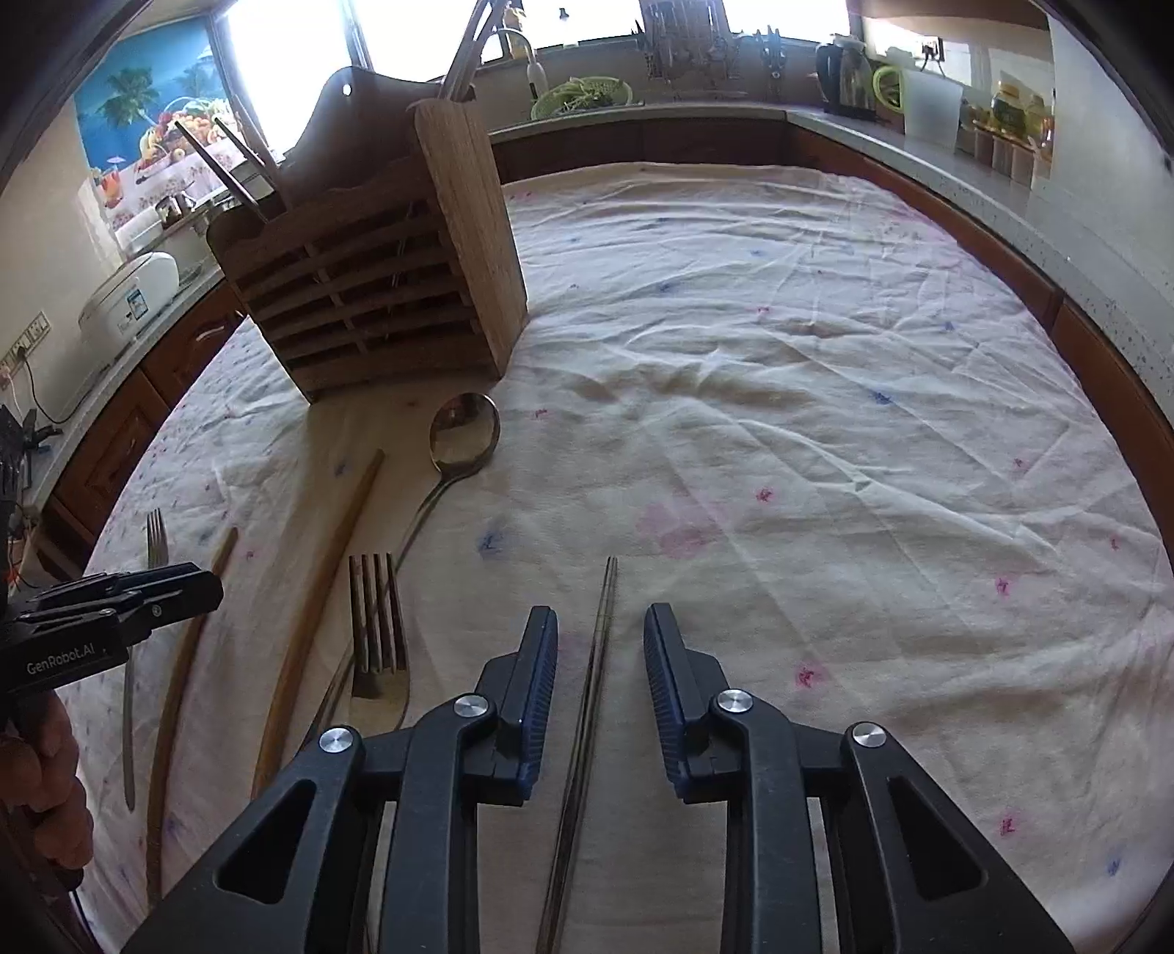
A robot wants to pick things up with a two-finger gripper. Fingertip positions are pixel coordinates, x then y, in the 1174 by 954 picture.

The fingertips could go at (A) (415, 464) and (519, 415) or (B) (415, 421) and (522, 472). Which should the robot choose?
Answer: A

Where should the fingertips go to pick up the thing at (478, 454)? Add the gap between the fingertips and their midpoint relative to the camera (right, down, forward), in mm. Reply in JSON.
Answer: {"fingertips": [[412, 458], [525, 418]], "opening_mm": 52, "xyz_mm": [-54, -27, 181]}

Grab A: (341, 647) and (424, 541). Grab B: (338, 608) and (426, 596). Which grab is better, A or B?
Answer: B

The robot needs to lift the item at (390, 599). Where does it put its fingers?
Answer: [[335, 608], [431, 601]]

